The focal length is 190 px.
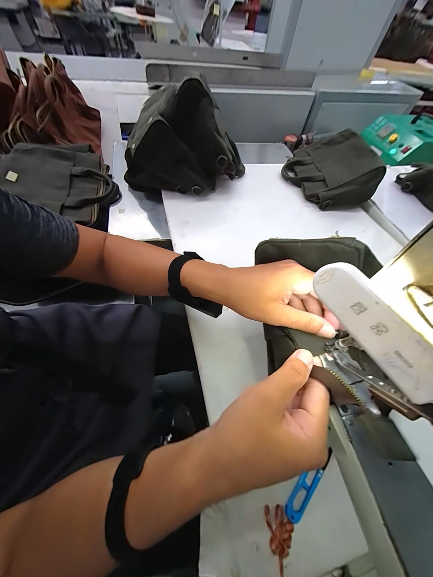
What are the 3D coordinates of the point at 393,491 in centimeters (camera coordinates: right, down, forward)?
(14.2, 16.3, 15.4)

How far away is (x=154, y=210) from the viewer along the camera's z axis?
20.60 inches

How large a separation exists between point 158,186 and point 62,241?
0.366m

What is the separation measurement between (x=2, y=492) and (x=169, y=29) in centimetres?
210.5

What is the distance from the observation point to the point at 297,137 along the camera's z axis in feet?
3.203

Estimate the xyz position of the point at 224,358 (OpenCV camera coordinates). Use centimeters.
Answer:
(1.3, 11.9, 32.7)

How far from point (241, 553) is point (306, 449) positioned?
0.205 meters

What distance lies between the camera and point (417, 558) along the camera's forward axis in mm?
137

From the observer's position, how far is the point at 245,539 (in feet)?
0.738

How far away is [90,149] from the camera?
549 mm

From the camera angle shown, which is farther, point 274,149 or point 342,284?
point 274,149

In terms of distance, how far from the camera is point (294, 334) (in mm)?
212

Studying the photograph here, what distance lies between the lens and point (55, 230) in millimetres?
242

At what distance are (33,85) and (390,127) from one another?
4.625 feet

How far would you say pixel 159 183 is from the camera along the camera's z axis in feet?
1.721

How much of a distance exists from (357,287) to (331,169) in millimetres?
663

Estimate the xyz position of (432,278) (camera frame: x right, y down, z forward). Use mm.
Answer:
(100, -5, 89)

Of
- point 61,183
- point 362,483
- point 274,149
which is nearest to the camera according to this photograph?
point 362,483

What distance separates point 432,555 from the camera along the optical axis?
0.137 meters

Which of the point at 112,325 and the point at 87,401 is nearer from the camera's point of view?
the point at 87,401

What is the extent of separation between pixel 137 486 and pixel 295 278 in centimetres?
23.6

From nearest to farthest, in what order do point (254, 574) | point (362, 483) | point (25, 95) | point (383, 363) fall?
point (383, 363) → point (362, 483) → point (254, 574) → point (25, 95)

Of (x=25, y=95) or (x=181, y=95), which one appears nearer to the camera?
(x=181, y=95)
